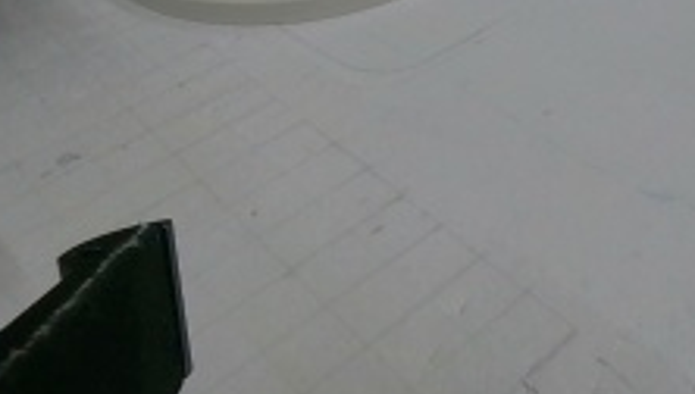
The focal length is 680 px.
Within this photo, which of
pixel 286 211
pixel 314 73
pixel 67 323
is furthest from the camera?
pixel 314 73

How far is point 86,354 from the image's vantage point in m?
0.070

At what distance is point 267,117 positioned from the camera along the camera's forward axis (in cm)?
28.0

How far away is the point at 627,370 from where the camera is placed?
18.1cm

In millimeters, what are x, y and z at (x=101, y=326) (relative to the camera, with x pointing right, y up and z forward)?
(-25, -13, 72)

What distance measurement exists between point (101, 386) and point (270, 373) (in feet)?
0.420

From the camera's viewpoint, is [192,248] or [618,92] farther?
[618,92]

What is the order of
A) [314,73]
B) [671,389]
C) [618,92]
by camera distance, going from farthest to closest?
1. [314,73]
2. [618,92]
3. [671,389]

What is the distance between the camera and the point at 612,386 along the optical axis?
17.8cm

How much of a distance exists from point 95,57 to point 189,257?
0.454ft

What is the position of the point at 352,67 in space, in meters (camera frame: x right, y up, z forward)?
(0.003, 0.056, 0.298)

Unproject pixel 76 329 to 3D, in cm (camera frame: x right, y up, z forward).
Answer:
(-2.6, -1.3, 6.9)

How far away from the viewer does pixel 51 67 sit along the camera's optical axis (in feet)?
1.056

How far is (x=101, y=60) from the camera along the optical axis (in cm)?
32.2

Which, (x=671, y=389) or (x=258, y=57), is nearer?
(x=671, y=389)

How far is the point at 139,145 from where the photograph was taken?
27.6cm

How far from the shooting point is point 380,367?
0.632 ft

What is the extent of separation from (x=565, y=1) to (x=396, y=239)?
0.548 ft

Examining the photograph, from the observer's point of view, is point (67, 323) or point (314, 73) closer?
point (67, 323)

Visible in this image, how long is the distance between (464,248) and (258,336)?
70 mm

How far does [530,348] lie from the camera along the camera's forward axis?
0.190 m

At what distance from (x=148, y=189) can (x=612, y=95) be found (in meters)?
0.182

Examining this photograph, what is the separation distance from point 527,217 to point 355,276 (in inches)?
2.42
